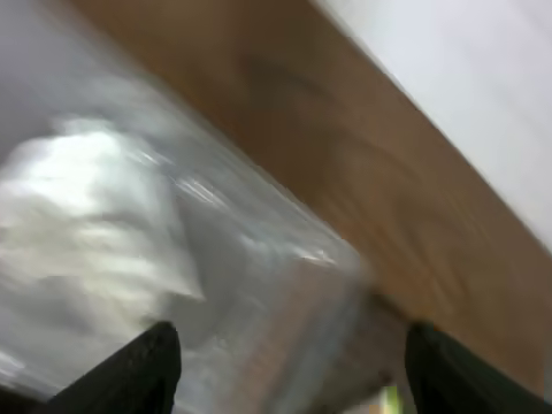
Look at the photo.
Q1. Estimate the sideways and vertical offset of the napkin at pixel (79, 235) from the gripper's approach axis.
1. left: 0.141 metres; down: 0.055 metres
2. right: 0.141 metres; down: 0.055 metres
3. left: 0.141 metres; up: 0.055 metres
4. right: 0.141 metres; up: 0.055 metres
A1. 1

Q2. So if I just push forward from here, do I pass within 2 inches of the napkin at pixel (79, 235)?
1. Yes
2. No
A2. 2

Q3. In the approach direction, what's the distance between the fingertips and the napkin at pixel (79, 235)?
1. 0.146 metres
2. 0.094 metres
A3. 1

